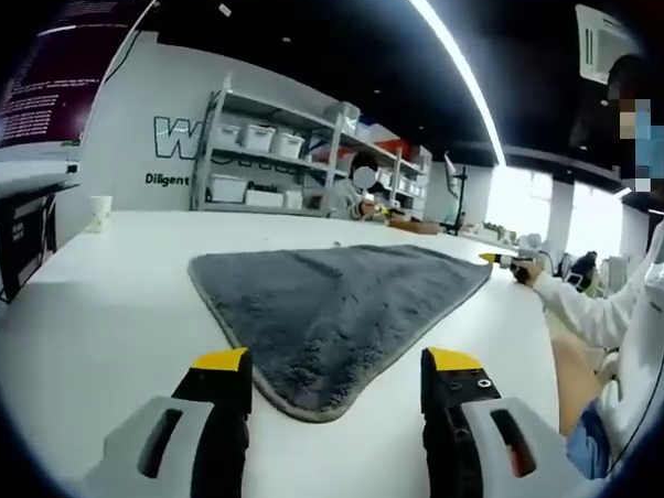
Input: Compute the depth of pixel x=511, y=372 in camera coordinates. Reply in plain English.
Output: Seen from the camera, pixel x=511, y=372 lies at a depth of 15.3 centimeters.
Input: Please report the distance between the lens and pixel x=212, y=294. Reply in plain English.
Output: The range from the camera to pixel x=212, y=294 is 22.8 centimeters.
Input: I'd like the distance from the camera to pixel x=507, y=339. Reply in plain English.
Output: Pixel x=507, y=339 appears at a camera distance of 22.0 centimeters.
